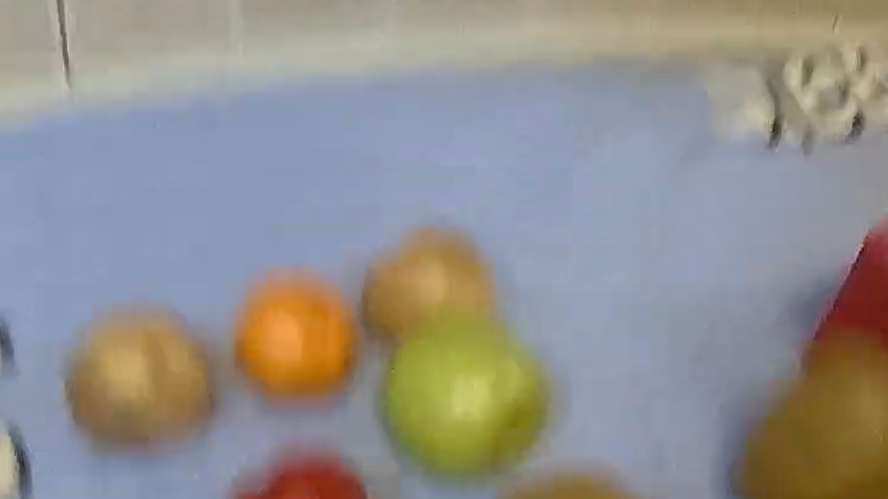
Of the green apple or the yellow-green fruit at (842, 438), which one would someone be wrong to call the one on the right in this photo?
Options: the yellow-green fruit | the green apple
the green apple
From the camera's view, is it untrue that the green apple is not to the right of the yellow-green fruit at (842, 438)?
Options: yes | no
no
